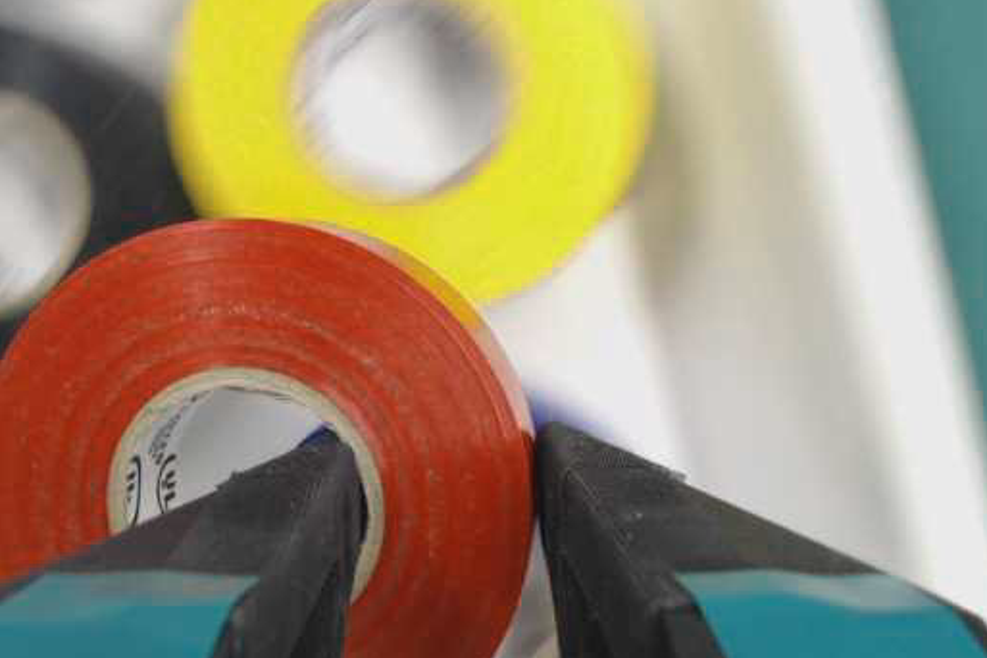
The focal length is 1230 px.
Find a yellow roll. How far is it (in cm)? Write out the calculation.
Pixel: (564, 27)
Edges: (172, 129), (647, 129)
Size in the image = 647 - 172 = 475 px
Physical size ≈ 7.8 cm
Depth = focal length * physical size / size in the image = 1230 * 7.8 / 475 = 20.2 cm
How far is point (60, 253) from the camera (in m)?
0.214
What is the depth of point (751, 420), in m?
0.206
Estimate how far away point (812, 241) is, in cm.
17.1
